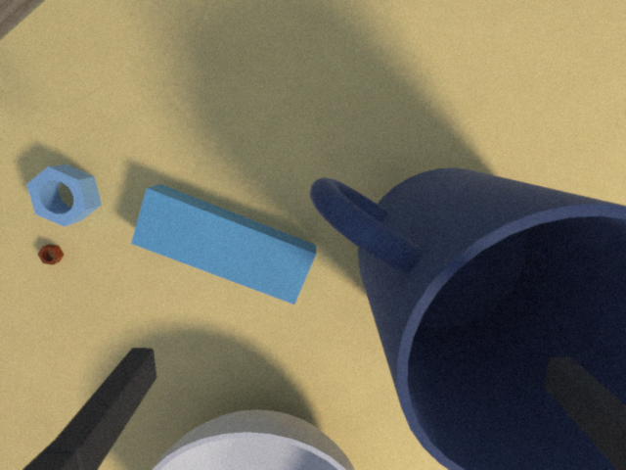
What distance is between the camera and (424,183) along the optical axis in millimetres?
160

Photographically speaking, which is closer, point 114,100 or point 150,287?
point 114,100

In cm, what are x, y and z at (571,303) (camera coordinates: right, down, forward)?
(11.1, 2.9, 15.5)

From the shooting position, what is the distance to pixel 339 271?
199 millimetres

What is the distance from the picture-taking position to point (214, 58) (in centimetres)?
17.1

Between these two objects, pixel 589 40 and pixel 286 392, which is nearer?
pixel 589 40

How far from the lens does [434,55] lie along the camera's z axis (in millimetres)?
170

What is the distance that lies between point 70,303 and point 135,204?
2.85 inches

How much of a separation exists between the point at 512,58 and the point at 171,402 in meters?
0.264

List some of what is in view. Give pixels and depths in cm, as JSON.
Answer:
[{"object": "mug", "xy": [489, 308], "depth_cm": 19.9}, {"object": "nut", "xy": [53, 201], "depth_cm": 18.4}, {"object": "block", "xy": [223, 243], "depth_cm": 17.9}]

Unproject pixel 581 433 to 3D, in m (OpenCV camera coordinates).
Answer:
(0.091, 0.067, 0.123)

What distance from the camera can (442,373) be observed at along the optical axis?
0.528 ft

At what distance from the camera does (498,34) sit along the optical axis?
167 mm

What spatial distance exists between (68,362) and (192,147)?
15.1cm

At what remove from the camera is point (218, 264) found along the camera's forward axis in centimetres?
18.2

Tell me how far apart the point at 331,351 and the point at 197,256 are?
95 mm

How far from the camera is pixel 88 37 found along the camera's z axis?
169 millimetres

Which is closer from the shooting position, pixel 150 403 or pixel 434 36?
pixel 434 36
